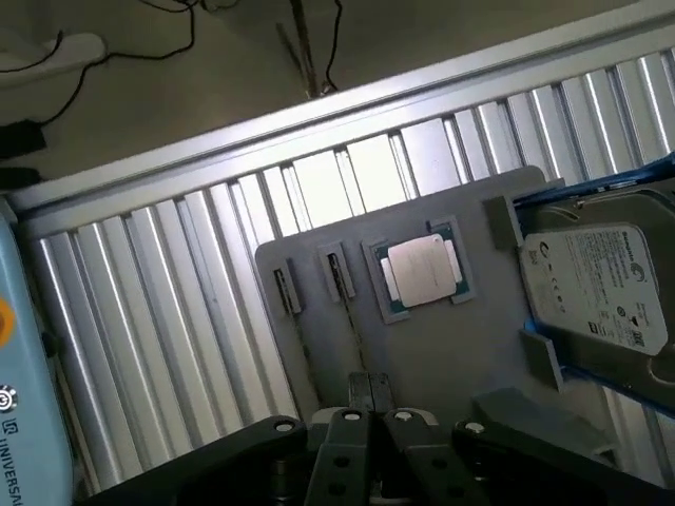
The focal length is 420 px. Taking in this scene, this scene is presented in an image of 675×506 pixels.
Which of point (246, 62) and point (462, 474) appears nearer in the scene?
point (462, 474)

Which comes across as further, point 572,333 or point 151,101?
point 151,101

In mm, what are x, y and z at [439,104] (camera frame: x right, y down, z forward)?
(73, -109, 293)

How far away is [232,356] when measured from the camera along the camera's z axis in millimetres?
303

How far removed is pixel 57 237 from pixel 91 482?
18.2 cm

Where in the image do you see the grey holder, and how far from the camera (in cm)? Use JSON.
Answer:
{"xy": [443, 348], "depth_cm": 28.6}

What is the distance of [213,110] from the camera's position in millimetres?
1146

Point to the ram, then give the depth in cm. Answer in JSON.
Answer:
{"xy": [350, 322], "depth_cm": 28.5}

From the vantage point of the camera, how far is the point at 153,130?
1.152m

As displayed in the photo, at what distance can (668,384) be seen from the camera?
0.173m

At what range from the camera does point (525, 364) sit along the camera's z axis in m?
0.286

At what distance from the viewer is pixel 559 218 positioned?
0.217m

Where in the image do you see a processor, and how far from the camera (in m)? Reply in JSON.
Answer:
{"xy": [422, 272], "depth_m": 0.272}

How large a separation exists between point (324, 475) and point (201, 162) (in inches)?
10.64

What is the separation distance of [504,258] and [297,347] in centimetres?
15.5

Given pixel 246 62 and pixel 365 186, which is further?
pixel 246 62

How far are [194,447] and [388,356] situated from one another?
157 millimetres

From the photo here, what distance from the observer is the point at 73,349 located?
0.983ft

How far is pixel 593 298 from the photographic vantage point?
0.207 metres

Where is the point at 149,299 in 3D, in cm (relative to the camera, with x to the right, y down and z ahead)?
(-13.7, 3.1, 30.3)
